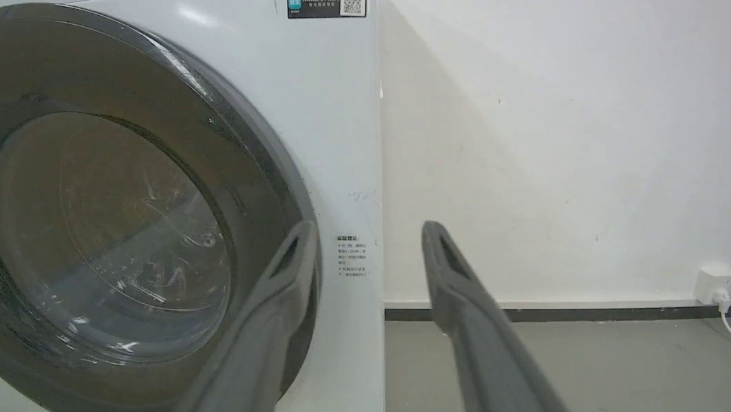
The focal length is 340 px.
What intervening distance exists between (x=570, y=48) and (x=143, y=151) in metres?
0.829

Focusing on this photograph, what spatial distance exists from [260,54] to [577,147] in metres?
0.777

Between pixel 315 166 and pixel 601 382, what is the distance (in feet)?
2.736

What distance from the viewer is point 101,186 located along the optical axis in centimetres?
39.1

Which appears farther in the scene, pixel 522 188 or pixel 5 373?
pixel 522 188

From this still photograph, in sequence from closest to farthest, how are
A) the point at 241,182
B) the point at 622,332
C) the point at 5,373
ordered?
the point at 241,182 < the point at 5,373 < the point at 622,332

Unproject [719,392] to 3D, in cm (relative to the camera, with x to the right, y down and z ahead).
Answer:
(76.7, 40.3, 68.3)

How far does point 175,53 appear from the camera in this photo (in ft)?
0.871

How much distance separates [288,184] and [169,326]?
30.2 cm

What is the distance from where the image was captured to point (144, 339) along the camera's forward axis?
1.428 ft

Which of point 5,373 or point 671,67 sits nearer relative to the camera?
point 5,373

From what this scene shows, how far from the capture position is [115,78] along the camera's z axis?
0.277m

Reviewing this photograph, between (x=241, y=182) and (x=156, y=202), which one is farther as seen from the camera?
(x=156, y=202)

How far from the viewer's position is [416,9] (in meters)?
0.731

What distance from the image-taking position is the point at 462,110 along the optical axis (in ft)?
2.596

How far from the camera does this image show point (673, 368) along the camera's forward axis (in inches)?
29.67

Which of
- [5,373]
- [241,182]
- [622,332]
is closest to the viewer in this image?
[241,182]

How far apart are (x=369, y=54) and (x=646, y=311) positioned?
3.537 ft

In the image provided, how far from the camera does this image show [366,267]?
13.79 inches

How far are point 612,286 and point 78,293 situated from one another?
1.161m

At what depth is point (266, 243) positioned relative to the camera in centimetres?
31.6

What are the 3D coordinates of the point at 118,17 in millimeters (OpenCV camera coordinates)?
(-221, -168, 294)

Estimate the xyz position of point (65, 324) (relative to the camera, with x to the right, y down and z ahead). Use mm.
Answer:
(-391, 154, 420)
